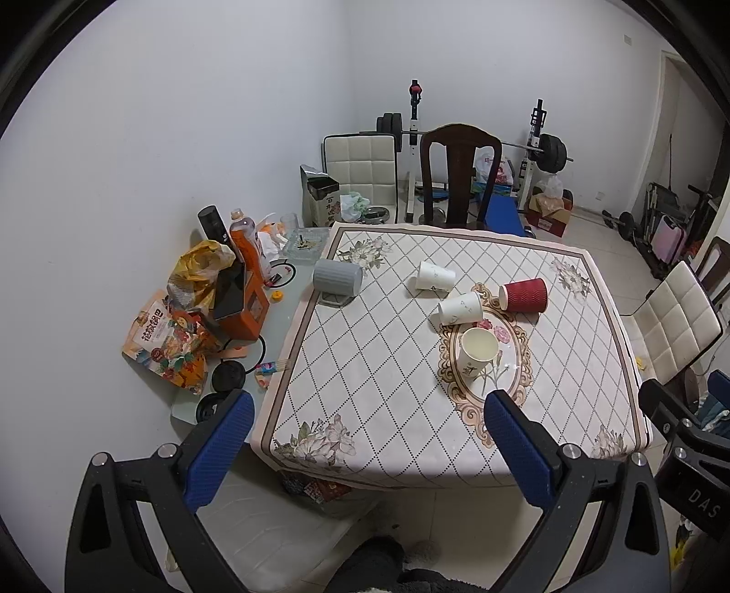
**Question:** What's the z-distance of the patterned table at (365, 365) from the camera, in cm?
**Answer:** 57.5 centimeters

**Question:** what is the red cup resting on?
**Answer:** the patterned tablecloth

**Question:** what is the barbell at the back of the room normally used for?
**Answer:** it's used for lifting weights as exercise.

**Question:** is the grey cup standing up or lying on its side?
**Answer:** the grey cup is lying on its side.

